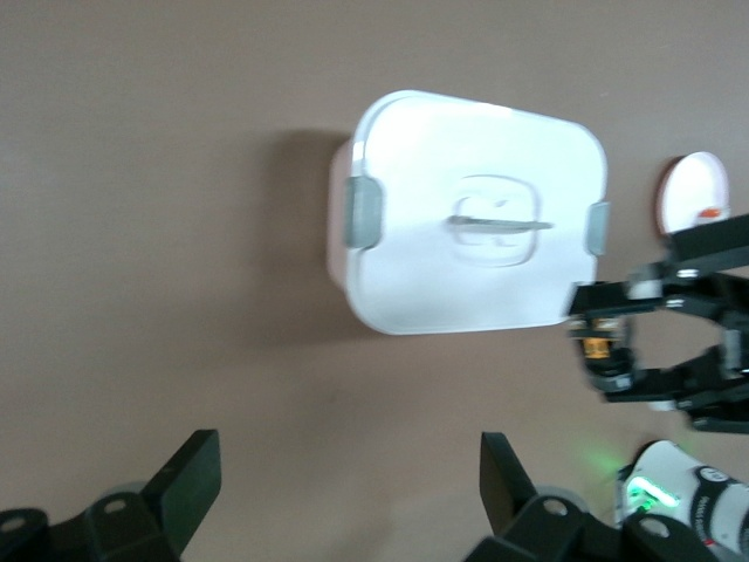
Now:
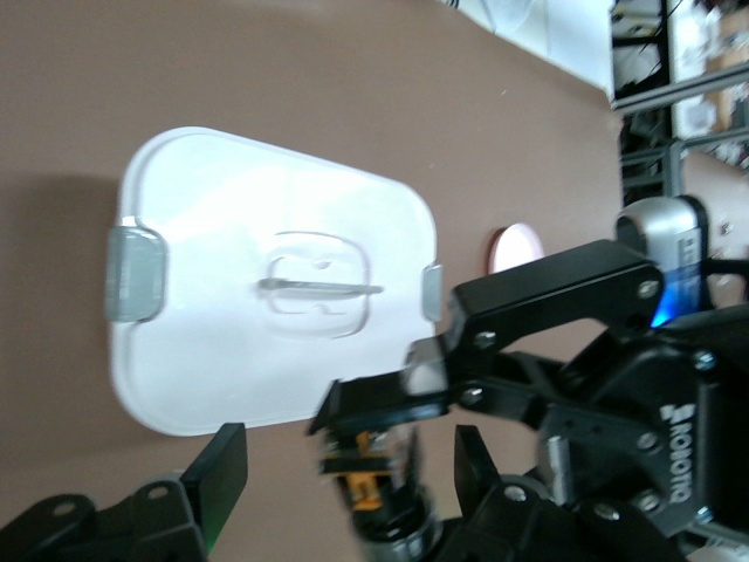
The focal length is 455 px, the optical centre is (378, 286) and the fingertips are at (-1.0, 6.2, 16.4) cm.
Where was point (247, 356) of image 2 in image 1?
[439, 278]
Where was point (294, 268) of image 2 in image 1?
[476, 206]
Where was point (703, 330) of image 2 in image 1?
out of view
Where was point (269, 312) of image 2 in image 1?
[455, 243]
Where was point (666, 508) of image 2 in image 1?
out of view
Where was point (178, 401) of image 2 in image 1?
[391, 309]
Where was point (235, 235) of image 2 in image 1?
[433, 180]
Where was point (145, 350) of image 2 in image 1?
[369, 270]
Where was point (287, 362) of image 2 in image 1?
[467, 284]
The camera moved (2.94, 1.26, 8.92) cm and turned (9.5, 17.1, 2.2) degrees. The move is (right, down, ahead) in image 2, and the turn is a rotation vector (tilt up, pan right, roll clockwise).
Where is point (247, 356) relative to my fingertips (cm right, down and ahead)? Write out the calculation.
Match in image 1: (439, 278)
Lens distortion: small
Without the rotation = (439, 278) rotated by (-9.5, -17.1, -2.2) degrees = (303, 355)
Disparity in x = 303 − 247 = 56 px
Pixels from centre = 303 − 378 = -75 px
Depth = (focal length × move right − pixels from centre × move ahead) ÷ disparity = (455 × 2.94 − (-75) × 8.92) ÷ 56 = (1337.7 − (-669)) ÷ 56 = 2006.7 ÷ 56 = 35.8 cm
Right of the camera = (x − centre x) × depth ÷ focal length = (247 − 378) × 35.8 ÷ 455 = -10.3 cm
Down from the camera = (y − centre y) × depth ÷ focal length = (356 − 286) × 35.8 ÷ 455 = 5.5 cm
Offset = (right, down, depth) − fingertips = (-10.3, 5.5, 35.8) − (-1.0, 6.2, 16.4) = (-9.3, -0.7, 19.4) cm
Between the fingers? no
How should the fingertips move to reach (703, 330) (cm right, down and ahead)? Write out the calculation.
Match in image 1: out of view, so can't triangulate
Estimated depth ≈ 16.7 cm
Right of the camera ≈ 12.1 cm
Down from the camera ≈ 1.7 cm
Offset = (right, down, depth) − fingertips = (12.1, 1.7, 16.7) − (-1.0, 6.2, 16.4) = (13.1, -4.5, 0.3) cm
Between the fingers? no
